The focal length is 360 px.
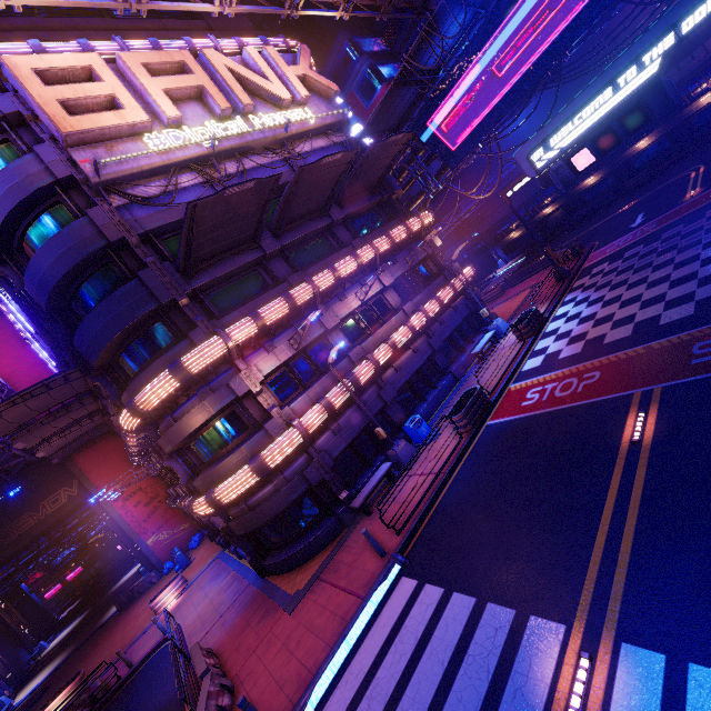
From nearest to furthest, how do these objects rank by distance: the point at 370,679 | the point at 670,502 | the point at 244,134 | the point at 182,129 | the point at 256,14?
the point at 670,502
the point at 370,679
the point at 182,129
the point at 244,134
the point at 256,14

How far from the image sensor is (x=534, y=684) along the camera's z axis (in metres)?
5.86

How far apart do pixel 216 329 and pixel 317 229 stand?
8.74m

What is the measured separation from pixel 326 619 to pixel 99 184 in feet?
56.6

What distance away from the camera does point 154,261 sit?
46.4ft

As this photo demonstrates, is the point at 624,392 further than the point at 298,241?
No

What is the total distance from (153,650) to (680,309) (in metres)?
27.4

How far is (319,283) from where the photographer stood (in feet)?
56.1

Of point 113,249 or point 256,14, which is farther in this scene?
point 256,14

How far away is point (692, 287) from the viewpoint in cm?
1282

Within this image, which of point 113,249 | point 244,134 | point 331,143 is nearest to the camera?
point 113,249

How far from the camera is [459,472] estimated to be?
12.9 metres

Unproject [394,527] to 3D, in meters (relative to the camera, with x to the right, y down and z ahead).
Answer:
(1.37, 5.94, 12.30)

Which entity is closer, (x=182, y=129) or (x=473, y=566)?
(x=473, y=566)

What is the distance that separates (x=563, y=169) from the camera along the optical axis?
924cm

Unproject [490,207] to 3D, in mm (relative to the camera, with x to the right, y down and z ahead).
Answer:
(18462, -20286, 48625)

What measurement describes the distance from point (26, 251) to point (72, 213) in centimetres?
304

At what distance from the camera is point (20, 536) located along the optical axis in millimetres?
27922

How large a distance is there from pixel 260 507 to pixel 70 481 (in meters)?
26.7

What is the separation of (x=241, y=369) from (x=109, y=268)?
22.0 ft

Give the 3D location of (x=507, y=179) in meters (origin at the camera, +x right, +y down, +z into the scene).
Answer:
(20.24, -23.50, 47.44)

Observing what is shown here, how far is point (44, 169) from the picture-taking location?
13.5m

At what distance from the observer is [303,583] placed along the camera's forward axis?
1321 centimetres
